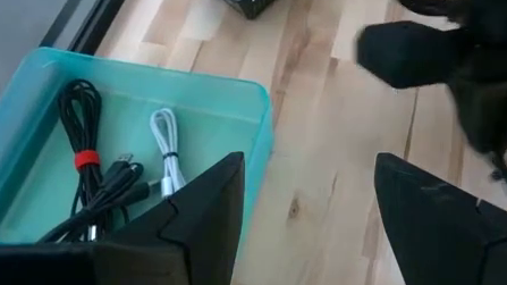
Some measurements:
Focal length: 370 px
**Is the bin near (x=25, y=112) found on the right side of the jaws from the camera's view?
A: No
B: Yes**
A

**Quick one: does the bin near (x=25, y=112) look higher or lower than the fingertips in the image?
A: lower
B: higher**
B

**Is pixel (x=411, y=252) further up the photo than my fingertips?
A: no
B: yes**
A

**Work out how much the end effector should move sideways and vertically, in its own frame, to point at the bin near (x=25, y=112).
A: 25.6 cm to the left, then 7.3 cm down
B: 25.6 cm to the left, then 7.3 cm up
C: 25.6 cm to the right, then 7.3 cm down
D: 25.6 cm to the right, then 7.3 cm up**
A

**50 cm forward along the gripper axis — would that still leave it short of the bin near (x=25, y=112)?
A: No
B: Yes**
A

